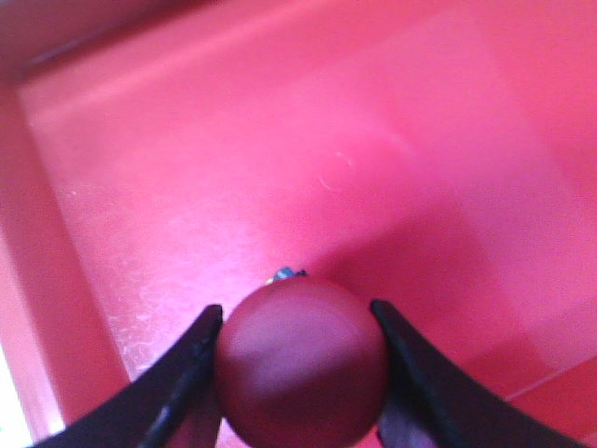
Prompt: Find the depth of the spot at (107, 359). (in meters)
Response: 0.183 m

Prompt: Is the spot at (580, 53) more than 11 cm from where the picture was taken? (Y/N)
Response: Y

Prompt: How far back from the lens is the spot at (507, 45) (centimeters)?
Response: 20.1 cm

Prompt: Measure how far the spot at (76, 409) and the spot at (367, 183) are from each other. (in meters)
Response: 0.138 m

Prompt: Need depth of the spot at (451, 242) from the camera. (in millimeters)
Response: 188 mm

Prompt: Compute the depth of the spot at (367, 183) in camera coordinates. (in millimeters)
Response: 194 mm

